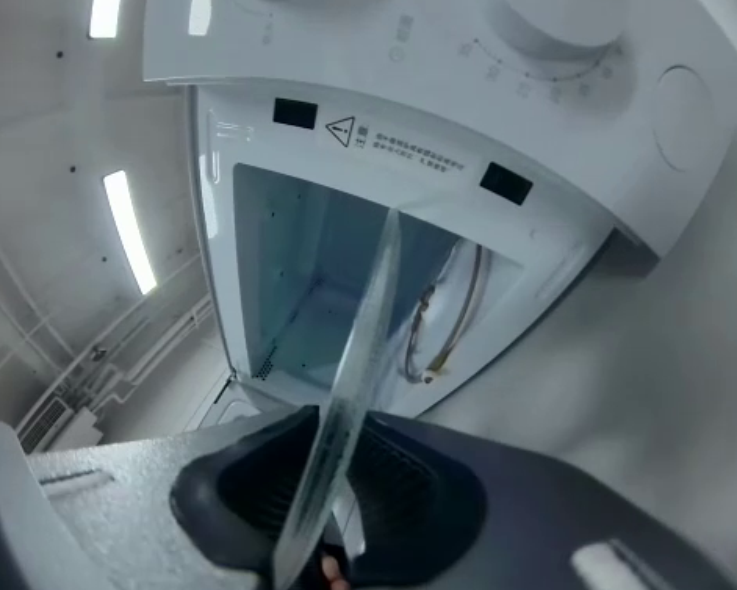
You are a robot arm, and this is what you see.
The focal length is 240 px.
How far away does the point at <172, 395> sit from the point where this was shot (meters)?
Approximately 2.12 metres.
So how far is the point at <141, 426> from the point at <116, 263> (meters)?
Approximately 1.90 metres.
The point at <473, 356>: more than 0.1 metres from the lens or not? Write 1 for yes and 0 for no.
1
Depth comparison between the point at <116, 263> and the point at <478, 341>: which is farther?
The point at <116, 263>.
Can you tell if the point at <118, 254> is more than 0.9 metres away from the camera? Write 1 for yes and 0 for no.
1
How far from the camera would you say the point at <141, 426> is (meters)?
Approximately 1.72 metres.
distance from camera to the point at <146, 429> (meters)?
Approximately 1.73 metres.
